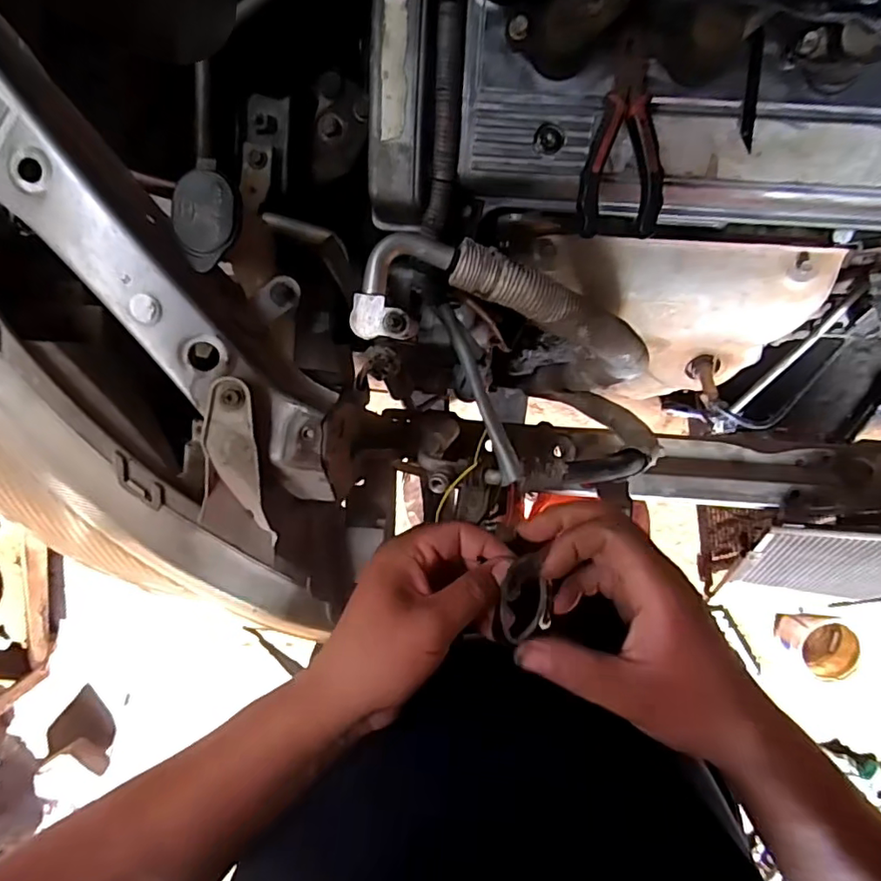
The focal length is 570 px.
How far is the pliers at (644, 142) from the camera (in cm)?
37.1
